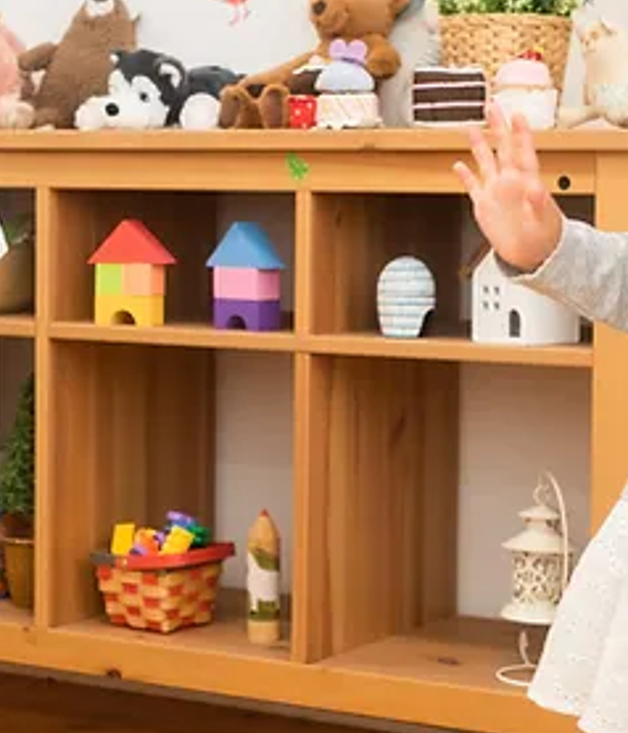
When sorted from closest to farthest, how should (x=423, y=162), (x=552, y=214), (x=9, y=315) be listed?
(x=552, y=214)
(x=423, y=162)
(x=9, y=315)

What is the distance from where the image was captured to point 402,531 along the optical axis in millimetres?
2487

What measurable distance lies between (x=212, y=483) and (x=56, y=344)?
38cm

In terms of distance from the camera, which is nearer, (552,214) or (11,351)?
(552,214)

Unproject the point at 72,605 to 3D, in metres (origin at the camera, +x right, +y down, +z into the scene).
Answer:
(-0.29, 0.29, 2.51)

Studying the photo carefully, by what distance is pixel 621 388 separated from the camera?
6.93ft

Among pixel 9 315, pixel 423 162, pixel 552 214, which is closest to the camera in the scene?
pixel 552 214

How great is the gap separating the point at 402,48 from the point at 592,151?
1.75 ft

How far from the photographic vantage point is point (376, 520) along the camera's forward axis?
2.43 meters

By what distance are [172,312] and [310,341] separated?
15.3 inches

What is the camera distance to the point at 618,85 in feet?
7.33

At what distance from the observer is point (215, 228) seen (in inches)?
107

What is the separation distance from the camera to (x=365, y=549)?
2406 mm

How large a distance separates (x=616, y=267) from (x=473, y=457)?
104cm

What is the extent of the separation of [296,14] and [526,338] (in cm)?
66

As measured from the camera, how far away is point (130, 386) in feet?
8.55

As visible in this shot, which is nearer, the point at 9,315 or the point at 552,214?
the point at 552,214

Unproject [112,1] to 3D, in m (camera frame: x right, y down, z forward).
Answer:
(-0.27, -0.48, 2.71)

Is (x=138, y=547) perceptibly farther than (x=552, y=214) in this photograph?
Yes

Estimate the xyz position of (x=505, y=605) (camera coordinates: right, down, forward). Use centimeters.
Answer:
(23, 29, 251)

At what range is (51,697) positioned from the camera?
2.80 metres

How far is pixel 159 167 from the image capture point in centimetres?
240

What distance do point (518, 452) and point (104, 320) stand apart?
54cm
